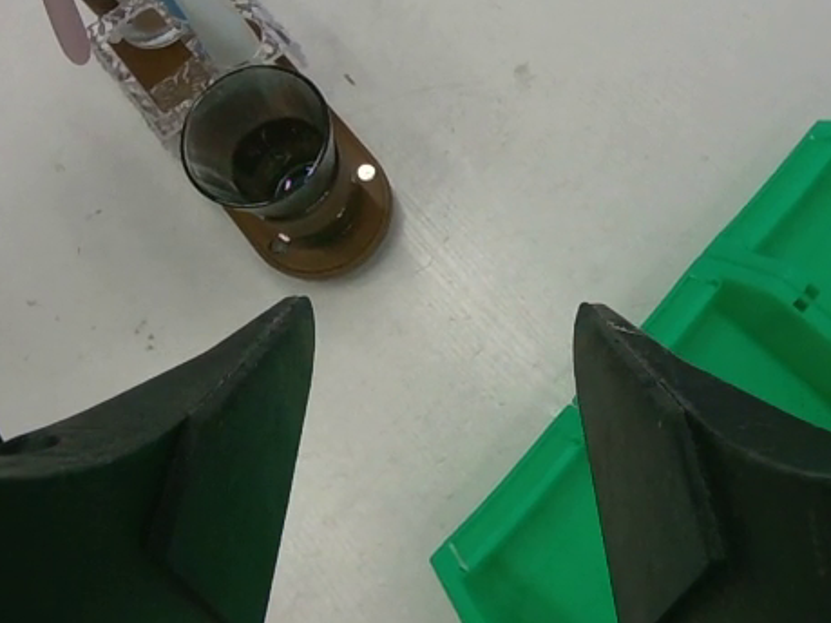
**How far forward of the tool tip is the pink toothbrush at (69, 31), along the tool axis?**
21.8 cm.

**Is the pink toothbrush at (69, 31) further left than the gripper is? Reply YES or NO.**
YES

